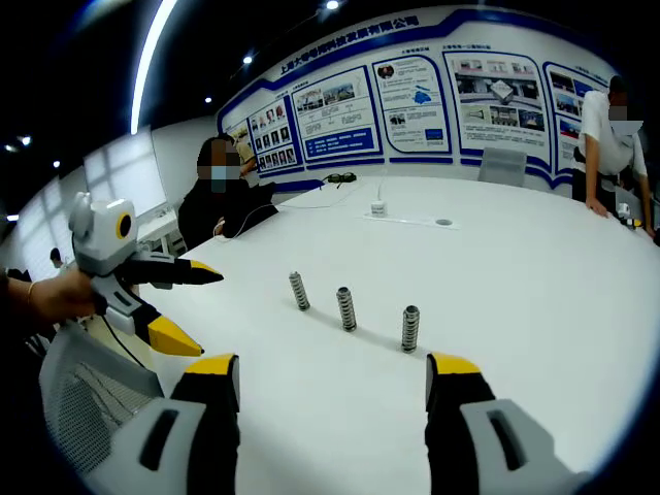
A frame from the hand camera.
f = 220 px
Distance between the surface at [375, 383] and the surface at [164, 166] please 4923 mm
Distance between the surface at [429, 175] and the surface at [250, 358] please 2278 mm
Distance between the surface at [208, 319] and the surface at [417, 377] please 316 mm
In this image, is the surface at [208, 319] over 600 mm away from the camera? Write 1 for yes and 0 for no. 0
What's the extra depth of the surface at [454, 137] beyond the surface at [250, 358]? 1377 mm
